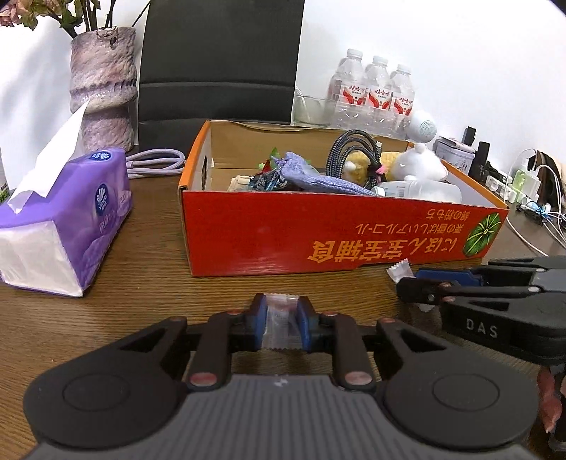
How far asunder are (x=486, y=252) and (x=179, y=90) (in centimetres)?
50.1

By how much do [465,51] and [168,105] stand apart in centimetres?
75.1

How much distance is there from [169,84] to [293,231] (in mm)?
337

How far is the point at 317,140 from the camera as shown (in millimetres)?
368

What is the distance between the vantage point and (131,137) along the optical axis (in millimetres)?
415

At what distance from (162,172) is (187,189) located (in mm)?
209

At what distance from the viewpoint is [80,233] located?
0.147 m

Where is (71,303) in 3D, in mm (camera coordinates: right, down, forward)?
(-154, 49, 145)

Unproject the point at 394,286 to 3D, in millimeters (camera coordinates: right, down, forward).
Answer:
(95, 41, 204)

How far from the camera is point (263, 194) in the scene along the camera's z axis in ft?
0.503

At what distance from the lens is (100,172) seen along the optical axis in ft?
0.571

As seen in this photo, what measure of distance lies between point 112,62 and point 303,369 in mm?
483

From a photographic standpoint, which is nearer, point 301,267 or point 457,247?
point 301,267

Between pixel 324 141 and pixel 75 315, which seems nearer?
pixel 75 315

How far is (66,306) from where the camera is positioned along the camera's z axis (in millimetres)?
142

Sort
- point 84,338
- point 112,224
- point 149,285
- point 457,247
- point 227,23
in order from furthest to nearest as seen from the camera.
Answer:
point 227,23 > point 457,247 > point 112,224 > point 149,285 > point 84,338

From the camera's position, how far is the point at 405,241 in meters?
0.204

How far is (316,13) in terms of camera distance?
39.1 cm

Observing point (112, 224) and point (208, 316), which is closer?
point (208, 316)

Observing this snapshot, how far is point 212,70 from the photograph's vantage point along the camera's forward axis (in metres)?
0.343

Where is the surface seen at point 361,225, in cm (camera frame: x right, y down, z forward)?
(5.7, -0.9, 18.3)

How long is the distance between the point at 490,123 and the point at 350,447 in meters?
0.950

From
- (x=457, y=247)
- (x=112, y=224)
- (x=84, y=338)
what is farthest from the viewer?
(x=457, y=247)
